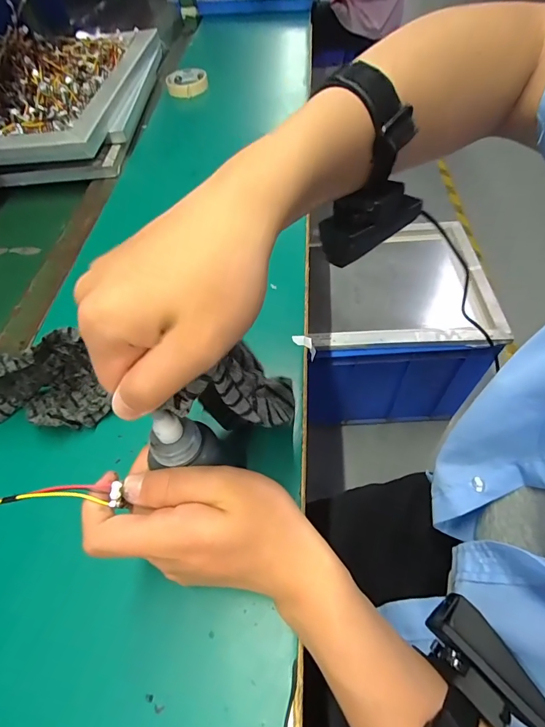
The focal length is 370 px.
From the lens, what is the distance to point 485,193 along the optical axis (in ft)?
3.966

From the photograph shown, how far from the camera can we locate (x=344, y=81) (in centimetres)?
19.1

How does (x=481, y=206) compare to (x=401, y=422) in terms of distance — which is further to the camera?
(x=481, y=206)

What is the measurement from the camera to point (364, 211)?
0.767 ft

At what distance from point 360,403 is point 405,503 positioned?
1.787 feet

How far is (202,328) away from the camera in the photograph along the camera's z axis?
16.1 centimetres

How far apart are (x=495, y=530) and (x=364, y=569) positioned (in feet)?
0.817

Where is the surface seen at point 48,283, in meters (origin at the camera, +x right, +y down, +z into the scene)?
(-0.285, -0.102, 0.477)

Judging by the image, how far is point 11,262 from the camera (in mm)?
531

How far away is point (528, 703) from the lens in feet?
0.687

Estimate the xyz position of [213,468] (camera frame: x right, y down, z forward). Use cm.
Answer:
(-3.6, 6.3, 22.5)

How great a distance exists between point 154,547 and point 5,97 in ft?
2.521

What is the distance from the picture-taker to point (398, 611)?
1.132ft

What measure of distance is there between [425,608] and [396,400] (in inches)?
29.33

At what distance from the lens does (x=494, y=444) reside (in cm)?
30.0

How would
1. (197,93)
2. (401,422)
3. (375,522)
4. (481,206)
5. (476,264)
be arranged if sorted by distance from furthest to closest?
(481,206) > (401,422) > (476,264) > (197,93) > (375,522)

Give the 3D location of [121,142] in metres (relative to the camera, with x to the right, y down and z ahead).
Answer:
(-0.255, -0.373, 0.630)

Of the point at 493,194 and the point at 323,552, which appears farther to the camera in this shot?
the point at 493,194

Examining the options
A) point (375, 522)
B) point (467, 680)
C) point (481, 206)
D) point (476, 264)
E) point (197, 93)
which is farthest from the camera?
point (481, 206)

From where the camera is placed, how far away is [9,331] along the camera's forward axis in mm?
436

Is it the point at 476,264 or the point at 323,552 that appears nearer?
the point at 323,552

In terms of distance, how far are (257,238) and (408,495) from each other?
0.463m

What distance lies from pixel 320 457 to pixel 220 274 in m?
1.130
